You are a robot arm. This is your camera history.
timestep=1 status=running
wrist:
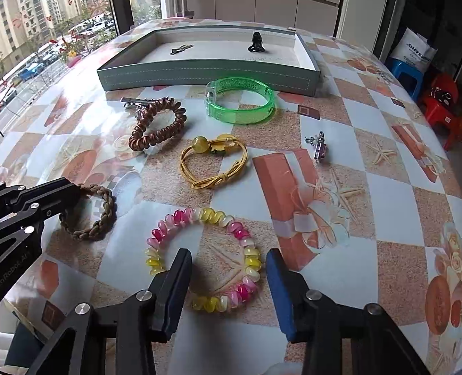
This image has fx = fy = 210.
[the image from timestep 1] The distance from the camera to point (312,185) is 16 centimeters.
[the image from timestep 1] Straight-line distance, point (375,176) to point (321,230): 9 centimeters.
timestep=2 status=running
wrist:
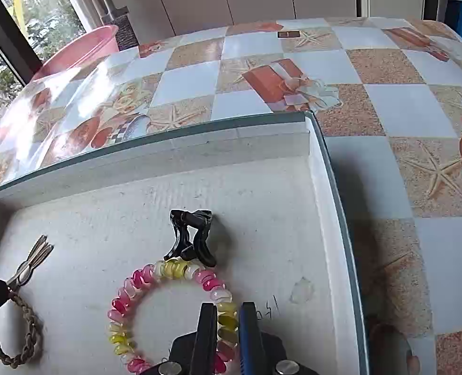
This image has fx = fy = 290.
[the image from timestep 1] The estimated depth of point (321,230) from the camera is 14 centimeters.
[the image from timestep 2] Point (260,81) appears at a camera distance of 25 centimeters.
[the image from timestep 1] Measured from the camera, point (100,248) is 12 centimeters away.
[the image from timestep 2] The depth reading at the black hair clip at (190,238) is 15 centimeters.
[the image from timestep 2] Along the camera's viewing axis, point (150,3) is 115 centimeters out.
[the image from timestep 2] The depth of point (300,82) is 23 centimeters.
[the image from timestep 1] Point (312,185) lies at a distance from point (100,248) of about 16 centimeters.
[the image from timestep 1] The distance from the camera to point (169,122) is 20 centimeters.
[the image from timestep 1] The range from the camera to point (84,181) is 16 centimeters.
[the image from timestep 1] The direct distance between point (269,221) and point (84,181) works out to 16 centimeters.
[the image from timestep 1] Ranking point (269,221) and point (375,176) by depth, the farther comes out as point (375,176).
